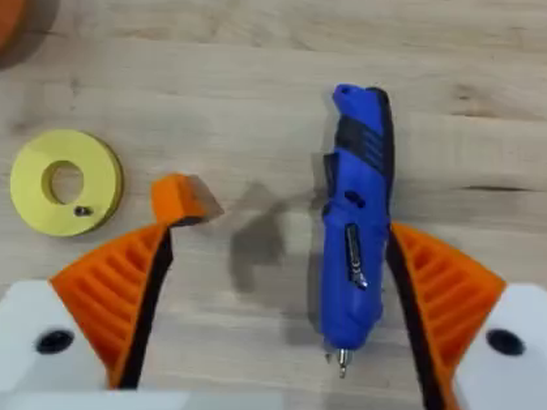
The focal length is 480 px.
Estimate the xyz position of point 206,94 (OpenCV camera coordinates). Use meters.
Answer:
(-0.057, -0.094, 0.406)

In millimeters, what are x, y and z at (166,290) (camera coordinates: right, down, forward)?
(-91, 73, 405)

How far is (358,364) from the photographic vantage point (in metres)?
0.40

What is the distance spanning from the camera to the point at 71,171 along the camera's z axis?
0.41 meters

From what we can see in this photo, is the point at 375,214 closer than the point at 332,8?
Yes

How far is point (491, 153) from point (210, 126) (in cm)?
23.6

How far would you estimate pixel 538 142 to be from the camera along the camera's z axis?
40.0 centimetres

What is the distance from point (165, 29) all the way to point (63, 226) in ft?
0.61

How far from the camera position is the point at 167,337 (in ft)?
1.33

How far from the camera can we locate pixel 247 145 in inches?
15.95

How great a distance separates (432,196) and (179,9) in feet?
0.88

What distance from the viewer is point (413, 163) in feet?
1.32

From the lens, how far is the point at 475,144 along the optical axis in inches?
15.78

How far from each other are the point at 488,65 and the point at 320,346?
27.4cm

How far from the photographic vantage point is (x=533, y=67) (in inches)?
15.77

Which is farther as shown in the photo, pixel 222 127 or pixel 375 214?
pixel 222 127

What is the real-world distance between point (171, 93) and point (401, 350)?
291mm

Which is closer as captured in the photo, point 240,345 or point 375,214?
point 375,214

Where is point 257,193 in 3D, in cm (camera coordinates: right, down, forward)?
(-1.3, -0.9, 40.5)

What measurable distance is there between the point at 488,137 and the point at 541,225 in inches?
3.32

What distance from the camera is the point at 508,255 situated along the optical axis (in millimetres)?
399
